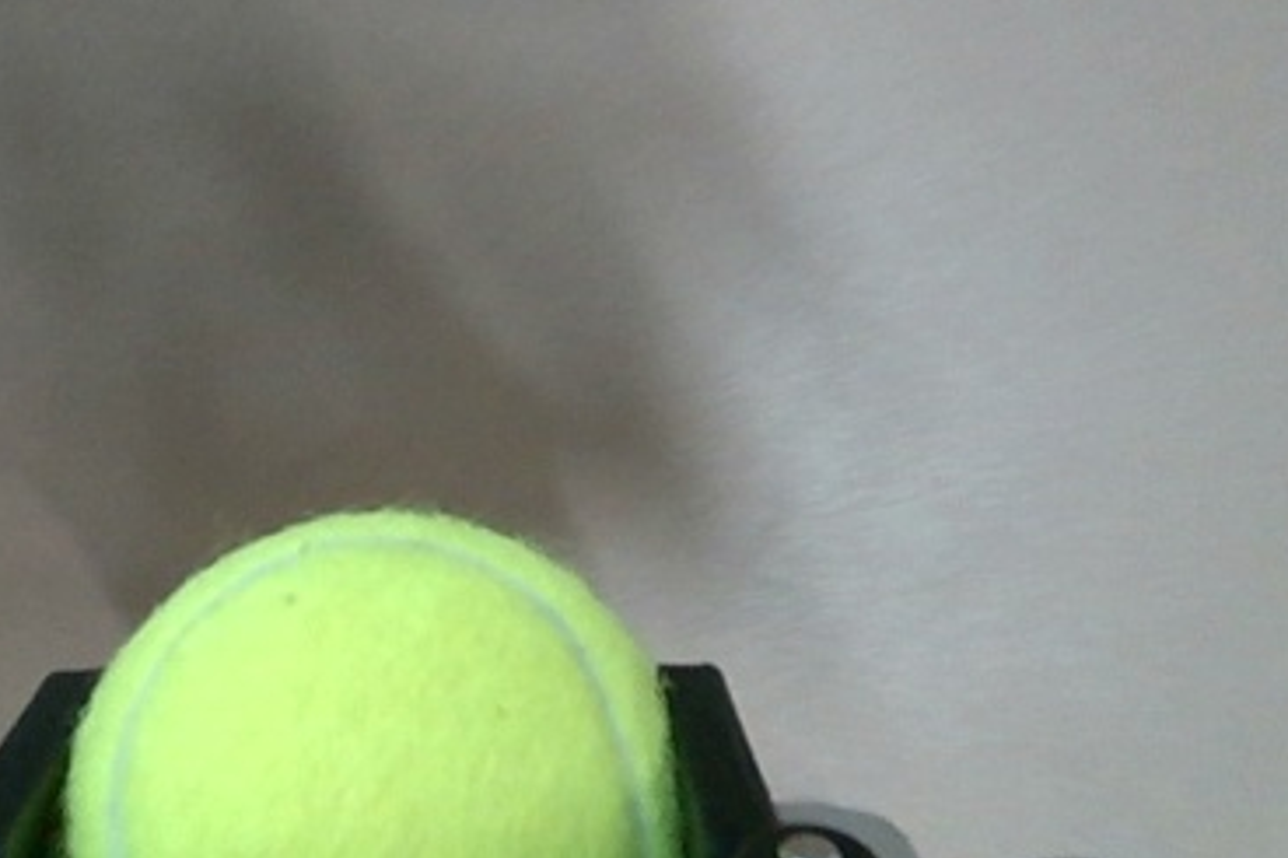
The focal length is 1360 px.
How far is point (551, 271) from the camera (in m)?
0.20
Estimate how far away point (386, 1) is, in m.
0.20
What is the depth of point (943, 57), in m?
0.19
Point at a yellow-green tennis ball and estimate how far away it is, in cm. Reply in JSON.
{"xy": [369, 807], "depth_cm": 11.9}
